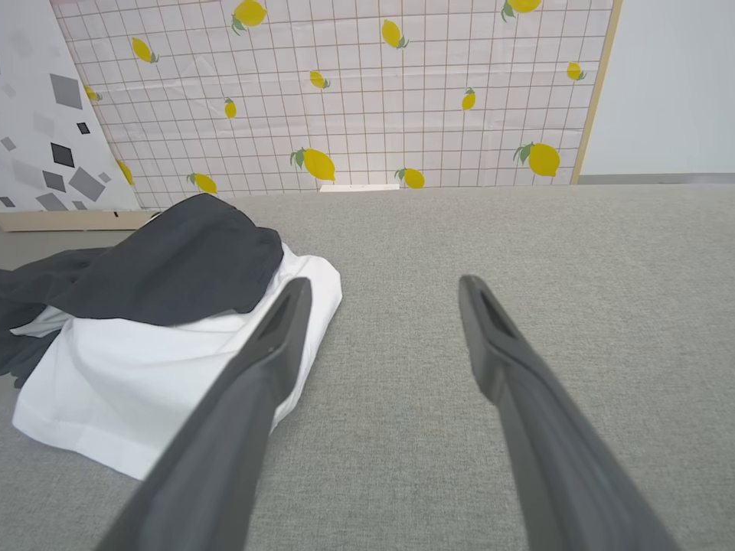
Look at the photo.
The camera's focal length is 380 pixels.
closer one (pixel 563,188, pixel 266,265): pixel 266,265
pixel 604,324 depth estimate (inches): 10.7
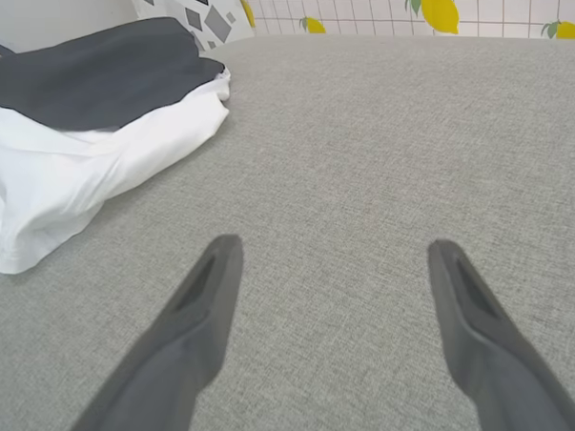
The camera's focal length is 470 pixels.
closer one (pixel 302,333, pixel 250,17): pixel 302,333
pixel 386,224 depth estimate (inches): 9.3
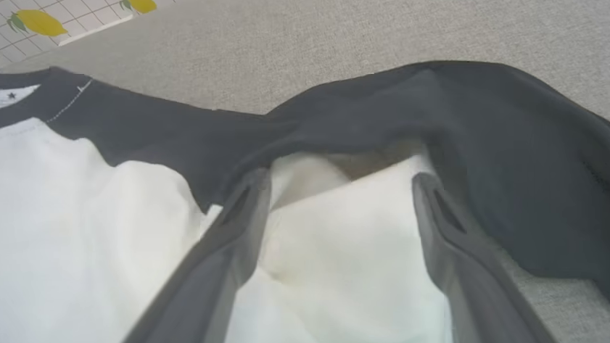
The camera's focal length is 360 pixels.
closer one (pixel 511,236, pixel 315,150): pixel 511,236
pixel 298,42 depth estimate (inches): 10.7
